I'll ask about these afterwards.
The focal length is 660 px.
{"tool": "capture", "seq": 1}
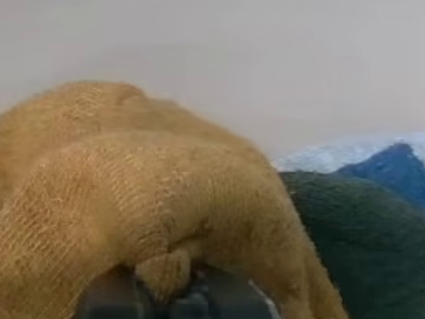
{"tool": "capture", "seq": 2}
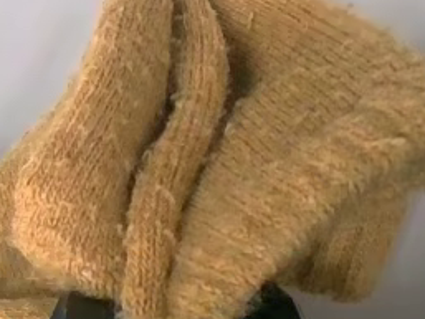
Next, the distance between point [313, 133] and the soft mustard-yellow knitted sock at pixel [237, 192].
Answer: 1.1 centimetres
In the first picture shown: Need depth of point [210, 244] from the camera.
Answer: 9.7 centimetres
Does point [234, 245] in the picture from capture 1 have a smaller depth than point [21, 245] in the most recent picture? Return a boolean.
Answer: False
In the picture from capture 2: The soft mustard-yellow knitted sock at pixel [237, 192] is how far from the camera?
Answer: 7.3 centimetres
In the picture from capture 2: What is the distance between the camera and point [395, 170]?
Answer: 7.4 centimetres
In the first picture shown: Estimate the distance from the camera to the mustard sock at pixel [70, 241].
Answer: 9.4 centimetres
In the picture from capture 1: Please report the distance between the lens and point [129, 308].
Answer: 7.5 centimetres
